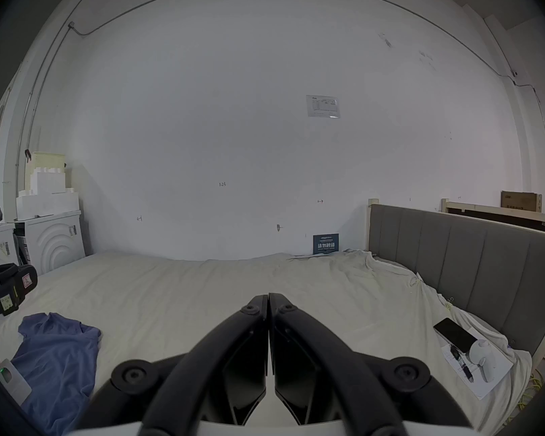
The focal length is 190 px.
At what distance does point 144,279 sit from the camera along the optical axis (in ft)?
2.57

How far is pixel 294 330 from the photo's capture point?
0.07 metres

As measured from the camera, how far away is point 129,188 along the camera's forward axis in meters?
1.13

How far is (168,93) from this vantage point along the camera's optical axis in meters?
1.05

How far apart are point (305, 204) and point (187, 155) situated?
32.67 inches

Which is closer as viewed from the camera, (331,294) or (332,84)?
(331,294)

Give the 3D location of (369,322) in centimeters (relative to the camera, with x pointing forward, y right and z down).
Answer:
(47.6, 29.3, 31.7)

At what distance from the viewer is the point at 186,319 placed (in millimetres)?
531

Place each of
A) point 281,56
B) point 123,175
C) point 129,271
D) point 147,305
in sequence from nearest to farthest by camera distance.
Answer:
point 147,305
point 129,271
point 281,56
point 123,175

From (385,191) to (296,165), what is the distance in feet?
2.19

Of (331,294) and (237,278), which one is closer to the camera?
(331,294)

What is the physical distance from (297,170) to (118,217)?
4.484 feet

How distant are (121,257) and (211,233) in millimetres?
703

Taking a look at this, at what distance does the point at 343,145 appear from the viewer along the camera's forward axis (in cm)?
115.3

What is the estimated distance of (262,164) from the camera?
1152 millimetres

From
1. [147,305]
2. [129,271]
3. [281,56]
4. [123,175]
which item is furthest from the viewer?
[123,175]

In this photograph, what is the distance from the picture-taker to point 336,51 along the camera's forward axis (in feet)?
3.42

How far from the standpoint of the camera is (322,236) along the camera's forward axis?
4.012 ft

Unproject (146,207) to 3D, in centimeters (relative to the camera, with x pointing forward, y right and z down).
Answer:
(115.3, -87.7, -6.9)

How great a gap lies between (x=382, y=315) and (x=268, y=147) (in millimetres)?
1055

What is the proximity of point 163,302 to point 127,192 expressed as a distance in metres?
0.97

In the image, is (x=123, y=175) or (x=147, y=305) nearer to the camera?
(x=147, y=305)

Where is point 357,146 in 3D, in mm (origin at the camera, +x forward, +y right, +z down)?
(1155, 575, -483)
